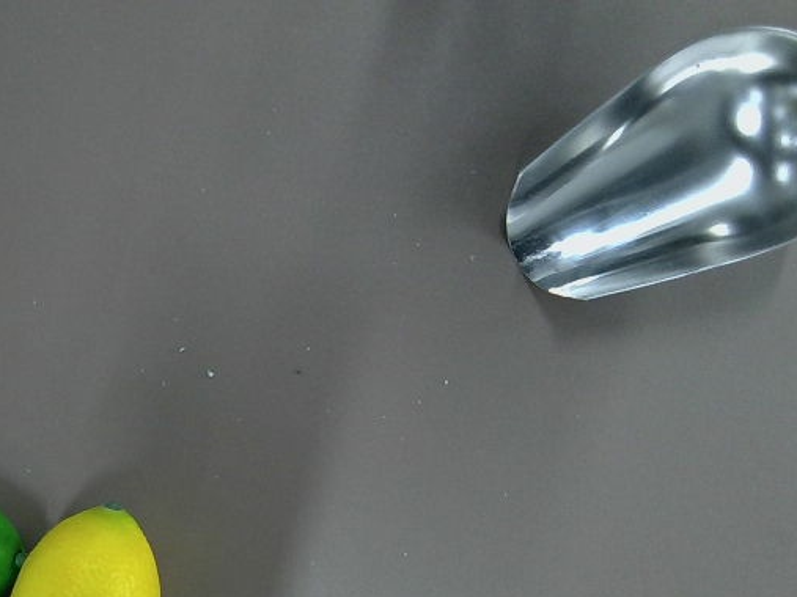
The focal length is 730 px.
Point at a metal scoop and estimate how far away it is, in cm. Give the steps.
Location: (676, 181)
Edge pixels: (637, 81), (692, 273)
Size in the image = √((692 - 637)² + (273 - 81)²) = 200 px
True size ≈ 9.2 cm
Distance = focal length × true size / size in the image = 730 × 9.2 / 200 = 33.6 cm
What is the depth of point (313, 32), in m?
0.37
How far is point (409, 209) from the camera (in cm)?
36.4
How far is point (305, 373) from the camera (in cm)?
36.7
